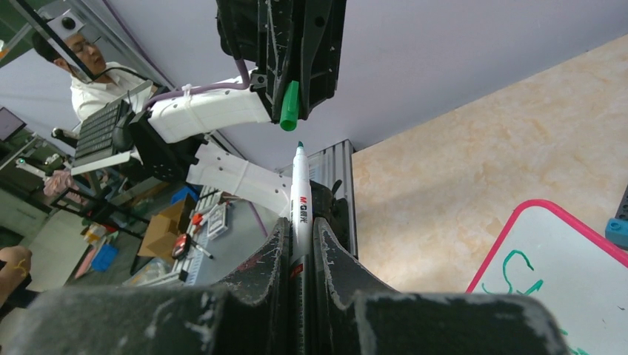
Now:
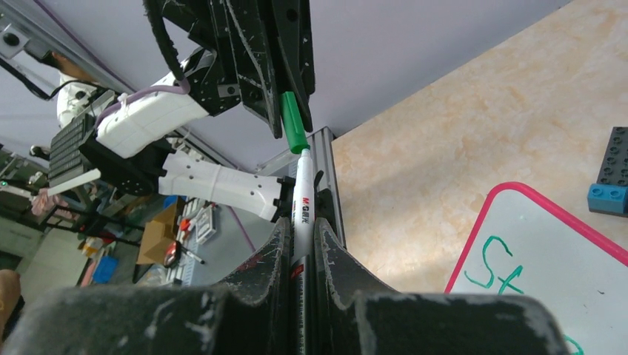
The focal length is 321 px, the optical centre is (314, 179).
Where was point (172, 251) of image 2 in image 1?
[181, 243]
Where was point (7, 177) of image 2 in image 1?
[24, 155]
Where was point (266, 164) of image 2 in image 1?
[286, 168]
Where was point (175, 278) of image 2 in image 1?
[182, 269]
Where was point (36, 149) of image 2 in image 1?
[58, 132]
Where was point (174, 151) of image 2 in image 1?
[206, 142]
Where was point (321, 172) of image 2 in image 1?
[339, 182]
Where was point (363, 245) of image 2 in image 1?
[376, 256]
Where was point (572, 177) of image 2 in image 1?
[590, 210]
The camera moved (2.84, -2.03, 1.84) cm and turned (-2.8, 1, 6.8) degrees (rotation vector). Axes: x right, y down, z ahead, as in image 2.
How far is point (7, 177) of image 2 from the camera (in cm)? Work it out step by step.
Match in image 1: (24, 155)
Lens distortion: small
With the camera's turn undone = (24, 155) rotated by (2.8, -1, -6.8) degrees = (11, 174)
Parallax in x = 11 - 7 = 4 px, too small to triangulate
Depth by eye ≈ 265.4 cm
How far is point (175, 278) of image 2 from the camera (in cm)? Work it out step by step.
Match in image 1: (182, 269)
Lens distortion: small
With the camera's turn undone = (182, 269) rotated by (2.8, -1, -6.8) degrees = (188, 268)
Parallax in x = 188 - 175 = 13 px
Pixels from centre = 188 - 314 = -126 px
Depth = (focal length * move right - pixels from centre * move ahead) / parallax = (321 * 2.84 - (-126) * 1.84) / 13 = (911.64 - (-231.84)) / 13 = 1143.48 / 13 = 88.0 cm
